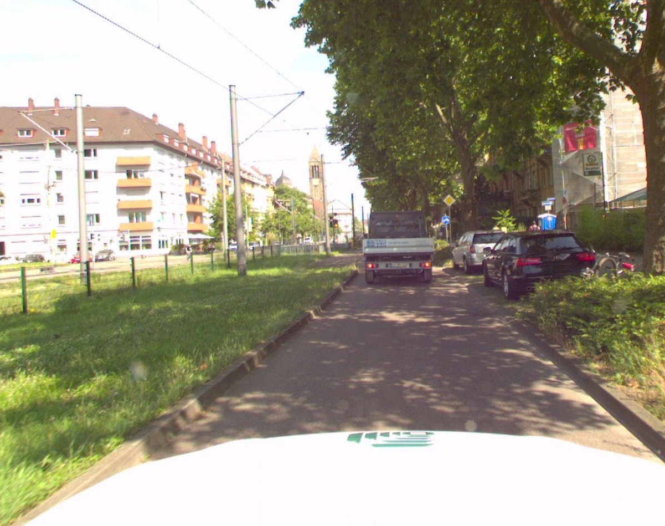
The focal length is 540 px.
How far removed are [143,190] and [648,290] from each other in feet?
243

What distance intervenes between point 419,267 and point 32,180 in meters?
70.9

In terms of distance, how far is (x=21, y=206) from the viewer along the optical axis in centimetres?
7262

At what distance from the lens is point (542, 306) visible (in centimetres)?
708

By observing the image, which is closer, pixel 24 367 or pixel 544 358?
pixel 544 358

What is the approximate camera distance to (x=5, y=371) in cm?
701

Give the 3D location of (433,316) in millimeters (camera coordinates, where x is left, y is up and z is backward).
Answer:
(-1931, -973, -9951)

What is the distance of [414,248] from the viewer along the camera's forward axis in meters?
15.1

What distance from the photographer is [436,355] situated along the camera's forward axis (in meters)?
6.68

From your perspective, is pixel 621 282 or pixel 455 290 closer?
pixel 621 282

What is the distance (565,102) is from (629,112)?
33.7m

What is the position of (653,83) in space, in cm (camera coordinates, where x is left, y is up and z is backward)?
(-458, 252, -708)

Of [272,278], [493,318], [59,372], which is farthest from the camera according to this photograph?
[272,278]

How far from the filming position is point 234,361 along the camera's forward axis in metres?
6.28

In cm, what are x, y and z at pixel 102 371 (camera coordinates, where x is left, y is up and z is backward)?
(267, -123, -674)

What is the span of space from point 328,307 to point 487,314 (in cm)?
356

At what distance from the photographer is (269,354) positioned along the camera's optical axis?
717cm

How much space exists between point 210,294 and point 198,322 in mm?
5482

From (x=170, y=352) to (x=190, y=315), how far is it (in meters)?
4.37

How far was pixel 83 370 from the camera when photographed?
6.79m

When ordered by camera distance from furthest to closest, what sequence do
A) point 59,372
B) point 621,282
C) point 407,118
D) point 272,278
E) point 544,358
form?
point 407,118 → point 272,278 → point 621,282 → point 59,372 → point 544,358

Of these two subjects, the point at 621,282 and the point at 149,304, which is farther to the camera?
the point at 149,304

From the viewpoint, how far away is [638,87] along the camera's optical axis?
7.24m
